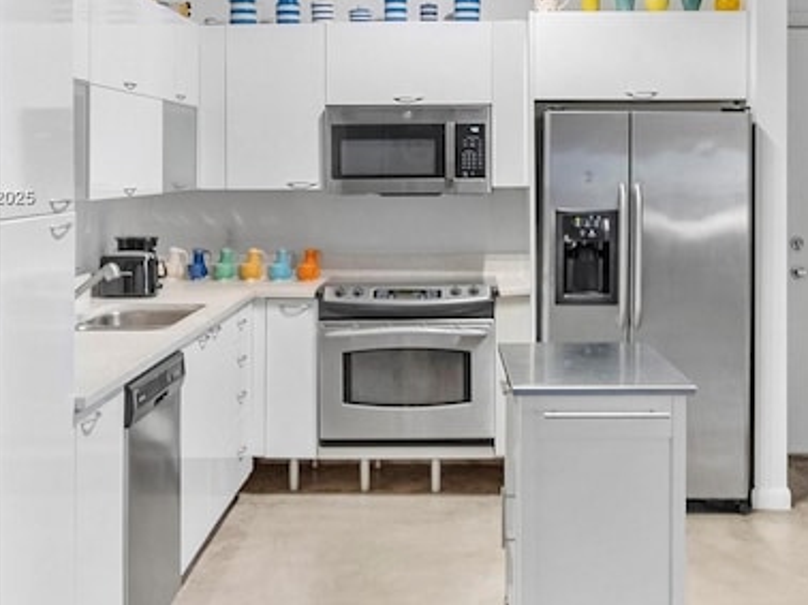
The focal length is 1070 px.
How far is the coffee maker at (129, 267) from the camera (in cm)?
439.8
